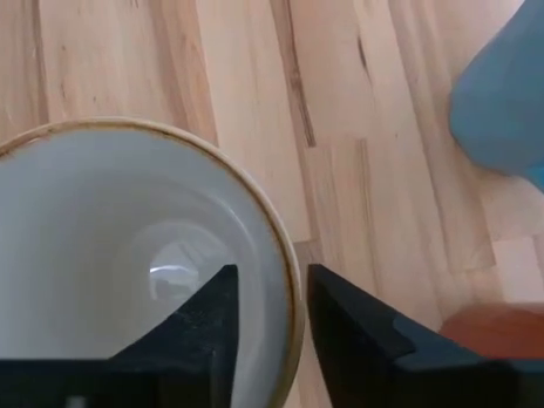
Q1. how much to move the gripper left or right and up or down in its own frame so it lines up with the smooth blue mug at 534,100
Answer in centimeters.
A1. right 10.6 cm, then up 4.5 cm

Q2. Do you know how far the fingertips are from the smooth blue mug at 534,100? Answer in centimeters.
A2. approx. 13.0 cm

